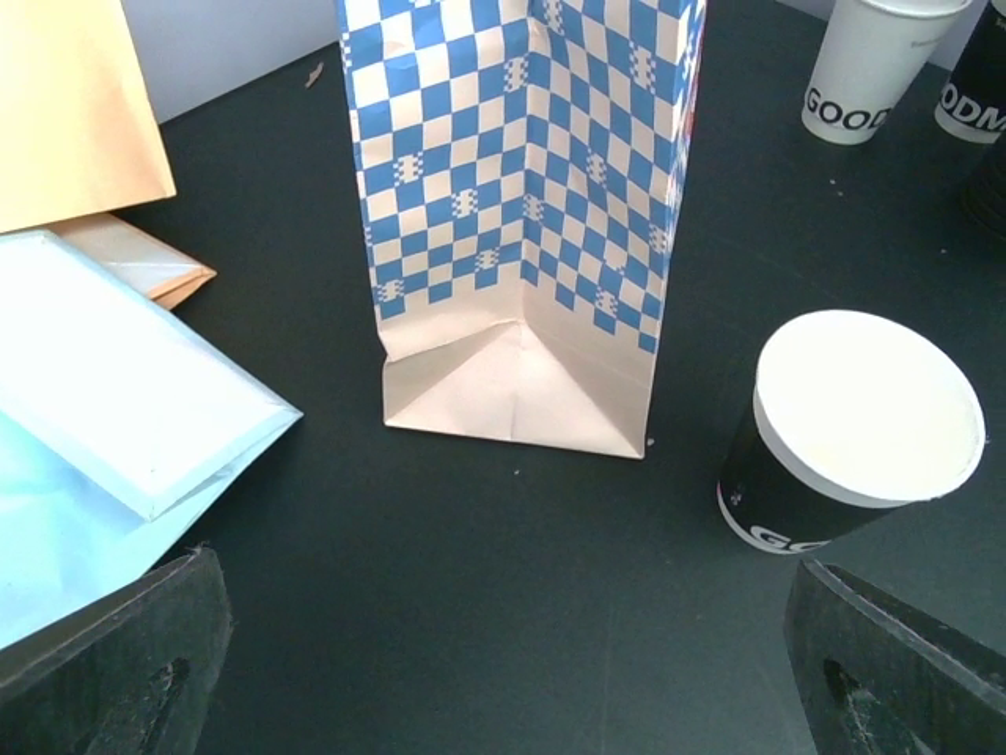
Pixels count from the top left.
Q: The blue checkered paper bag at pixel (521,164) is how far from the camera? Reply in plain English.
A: Depth: 25 cm.
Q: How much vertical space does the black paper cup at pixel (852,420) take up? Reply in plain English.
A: I'd say 11 cm.
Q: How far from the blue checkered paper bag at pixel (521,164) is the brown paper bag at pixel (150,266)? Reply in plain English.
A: Straight line: 30 cm.
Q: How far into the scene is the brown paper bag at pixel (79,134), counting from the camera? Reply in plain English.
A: 37 cm or so.
